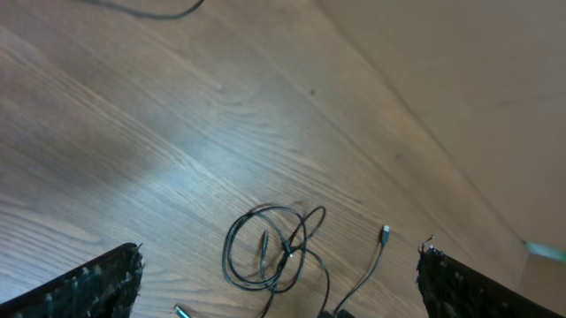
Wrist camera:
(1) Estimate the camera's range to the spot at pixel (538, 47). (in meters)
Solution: 0.413 meters
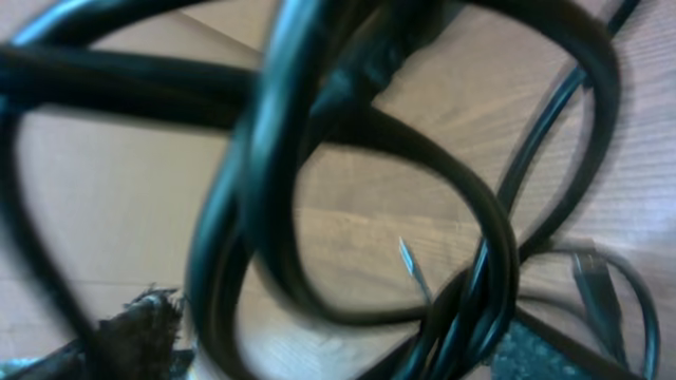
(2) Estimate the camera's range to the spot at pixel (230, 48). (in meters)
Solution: 0.899 meters
